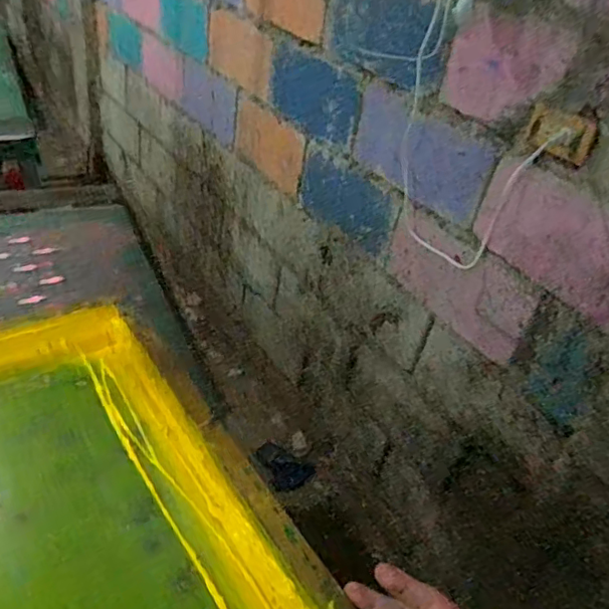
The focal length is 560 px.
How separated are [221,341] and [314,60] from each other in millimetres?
1141

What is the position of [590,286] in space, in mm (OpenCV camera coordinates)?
(510, -31, 996)

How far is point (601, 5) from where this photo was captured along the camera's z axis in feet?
2.926

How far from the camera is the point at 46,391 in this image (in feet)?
2.264

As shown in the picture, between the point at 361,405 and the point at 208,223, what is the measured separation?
1.044 metres

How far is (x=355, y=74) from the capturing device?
1.472m

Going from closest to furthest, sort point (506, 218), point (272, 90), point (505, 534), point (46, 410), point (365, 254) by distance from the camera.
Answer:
point (46, 410), point (506, 218), point (505, 534), point (365, 254), point (272, 90)

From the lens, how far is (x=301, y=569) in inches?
19.03

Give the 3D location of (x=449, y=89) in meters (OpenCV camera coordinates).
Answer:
(0.309, -0.457, 1.196)

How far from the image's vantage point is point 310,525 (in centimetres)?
177.1

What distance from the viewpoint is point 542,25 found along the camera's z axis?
1.004 metres

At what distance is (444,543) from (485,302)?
0.715m

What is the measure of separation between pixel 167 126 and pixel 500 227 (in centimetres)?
176.0

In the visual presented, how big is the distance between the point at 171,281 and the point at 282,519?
222.8 centimetres

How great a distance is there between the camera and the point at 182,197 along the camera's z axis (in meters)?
2.453

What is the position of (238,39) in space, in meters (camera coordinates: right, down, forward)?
(-0.214, -0.863, 1.838)

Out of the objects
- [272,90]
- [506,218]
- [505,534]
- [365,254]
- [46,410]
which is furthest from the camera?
[272,90]

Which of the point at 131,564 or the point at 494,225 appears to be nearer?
the point at 131,564

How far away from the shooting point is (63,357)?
2.462 feet

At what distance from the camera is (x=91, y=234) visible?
115.1cm

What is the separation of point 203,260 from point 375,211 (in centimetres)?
110.1

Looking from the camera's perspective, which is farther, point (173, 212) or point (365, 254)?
point (173, 212)

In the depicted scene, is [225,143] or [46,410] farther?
[225,143]
